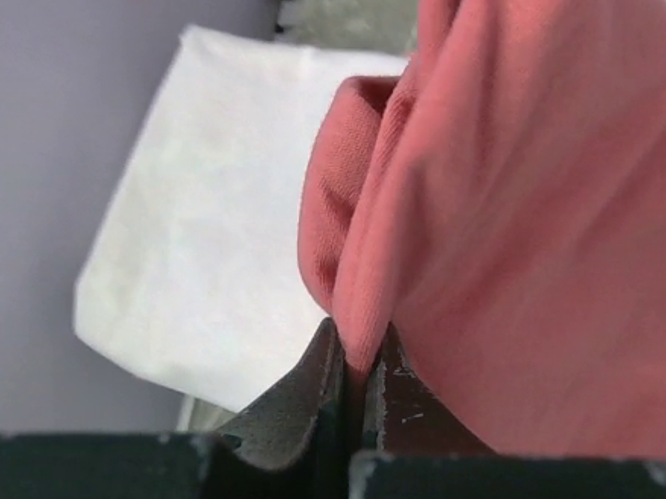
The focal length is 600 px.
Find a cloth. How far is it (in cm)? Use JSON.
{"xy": [191, 298], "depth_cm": 34.6}
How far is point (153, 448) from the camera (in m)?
0.034
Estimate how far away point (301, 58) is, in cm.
37.0
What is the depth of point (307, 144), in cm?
34.5
